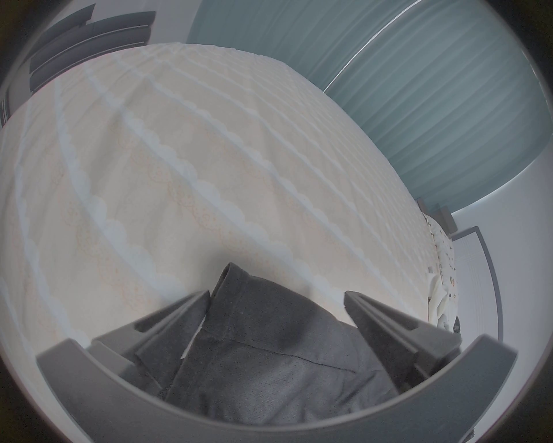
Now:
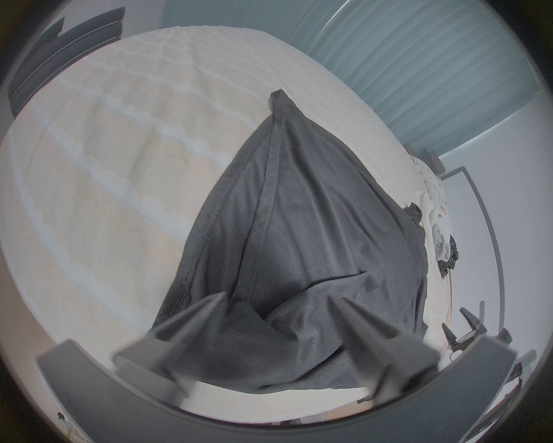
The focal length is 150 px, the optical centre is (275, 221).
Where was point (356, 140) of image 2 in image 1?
[368, 230]
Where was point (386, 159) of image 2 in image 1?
[402, 241]
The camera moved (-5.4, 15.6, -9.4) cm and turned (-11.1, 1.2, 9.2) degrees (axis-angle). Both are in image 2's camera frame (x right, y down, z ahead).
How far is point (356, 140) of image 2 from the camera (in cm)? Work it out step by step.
In image 1: (368, 230)
Lens distortion: too large to triangulate
Estimated depth ≈ 33.4 cm
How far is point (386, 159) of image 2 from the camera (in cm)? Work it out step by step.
In image 1: (402, 241)
Lens distortion: too large to triangulate
Estimated depth ≈ 44.2 cm
